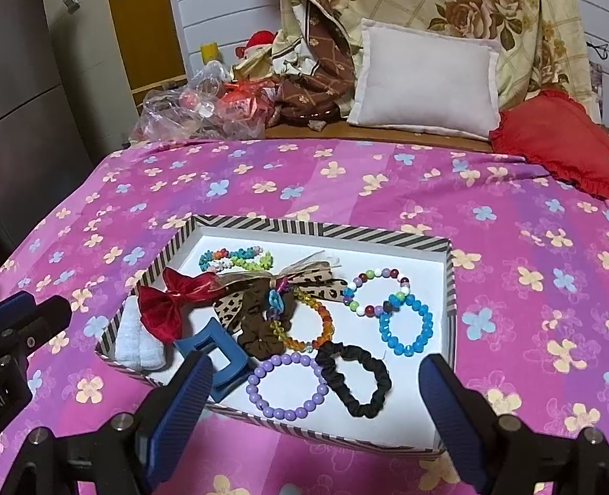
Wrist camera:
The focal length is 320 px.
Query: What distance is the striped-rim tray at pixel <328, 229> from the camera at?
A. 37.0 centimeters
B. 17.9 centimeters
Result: A
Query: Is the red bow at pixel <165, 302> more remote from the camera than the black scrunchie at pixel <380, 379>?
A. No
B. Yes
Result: B
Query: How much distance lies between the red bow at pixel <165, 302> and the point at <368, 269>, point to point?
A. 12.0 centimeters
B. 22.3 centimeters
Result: B
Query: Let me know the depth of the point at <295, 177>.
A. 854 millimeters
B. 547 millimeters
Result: B
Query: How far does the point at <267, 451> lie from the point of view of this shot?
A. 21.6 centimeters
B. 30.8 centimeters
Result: A
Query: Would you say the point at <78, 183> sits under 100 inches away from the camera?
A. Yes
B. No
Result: A
